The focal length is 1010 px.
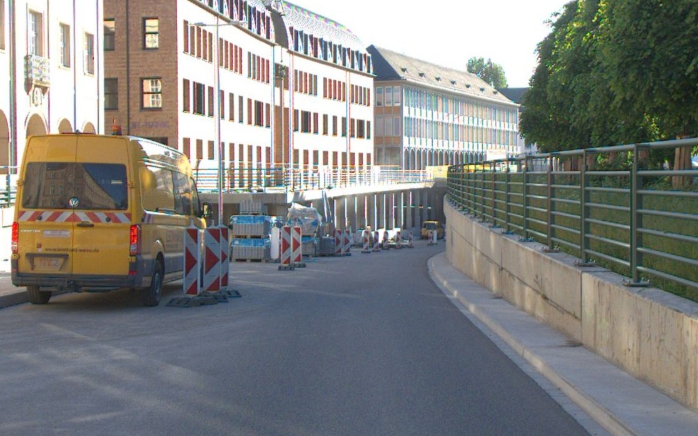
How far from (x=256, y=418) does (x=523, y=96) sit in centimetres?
4806

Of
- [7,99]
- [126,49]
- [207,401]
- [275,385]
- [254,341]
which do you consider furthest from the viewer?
[126,49]

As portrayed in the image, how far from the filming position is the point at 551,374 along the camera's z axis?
9334 mm

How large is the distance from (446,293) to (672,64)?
1096 centimetres

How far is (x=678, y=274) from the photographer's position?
30.5 feet

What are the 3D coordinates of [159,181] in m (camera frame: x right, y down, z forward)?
(-3.00, -0.55, 15.94)

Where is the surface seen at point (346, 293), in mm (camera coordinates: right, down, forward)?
(-55, 1321, 18729)

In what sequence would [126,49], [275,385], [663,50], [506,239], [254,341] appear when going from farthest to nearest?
[126,49] → [663,50] → [506,239] → [254,341] → [275,385]

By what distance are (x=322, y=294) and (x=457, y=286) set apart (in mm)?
2685

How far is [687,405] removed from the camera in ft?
23.5

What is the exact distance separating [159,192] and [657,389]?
9839mm

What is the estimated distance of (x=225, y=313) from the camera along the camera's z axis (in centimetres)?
1455

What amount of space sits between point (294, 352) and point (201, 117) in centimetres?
6161

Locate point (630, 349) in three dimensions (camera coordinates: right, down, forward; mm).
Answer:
(2479, 1107, 8972)

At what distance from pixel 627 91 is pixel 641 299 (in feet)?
65.8

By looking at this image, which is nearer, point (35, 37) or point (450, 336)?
point (450, 336)

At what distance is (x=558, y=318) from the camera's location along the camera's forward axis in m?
12.1

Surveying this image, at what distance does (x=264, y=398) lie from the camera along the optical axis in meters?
8.14

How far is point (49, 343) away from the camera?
36.3 feet

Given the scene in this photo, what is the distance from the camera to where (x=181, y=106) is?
217 ft

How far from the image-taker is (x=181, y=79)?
2616 inches

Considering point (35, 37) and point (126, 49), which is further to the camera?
point (126, 49)

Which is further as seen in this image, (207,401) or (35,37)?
(35,37)
